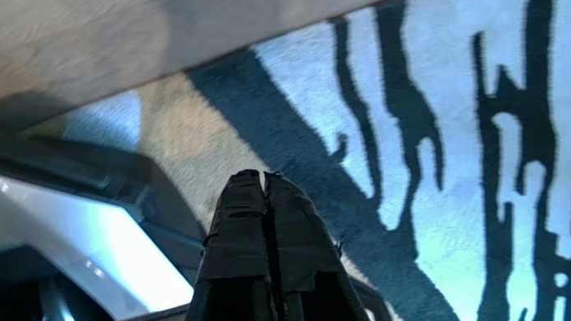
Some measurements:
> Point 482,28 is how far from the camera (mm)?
754 millimeters
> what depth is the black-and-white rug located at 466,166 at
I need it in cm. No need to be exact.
87 centimeters
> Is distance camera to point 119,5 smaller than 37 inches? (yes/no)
yes
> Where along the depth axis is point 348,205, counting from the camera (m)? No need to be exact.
0.86 meters
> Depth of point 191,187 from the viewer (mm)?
777 millimeters
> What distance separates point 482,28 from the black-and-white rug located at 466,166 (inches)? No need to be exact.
8 inches
